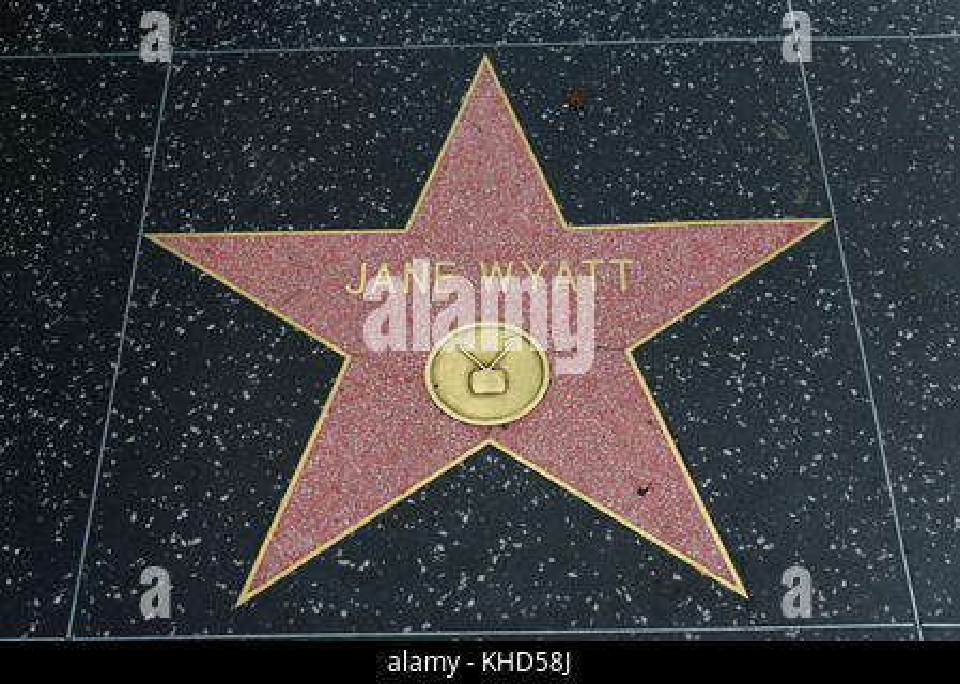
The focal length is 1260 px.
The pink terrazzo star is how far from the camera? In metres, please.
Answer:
Maybe 1.60 meters.
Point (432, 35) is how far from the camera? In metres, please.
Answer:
Maybe 1.88 meters.
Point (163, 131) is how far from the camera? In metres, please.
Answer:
Maybe 1.81 meters.
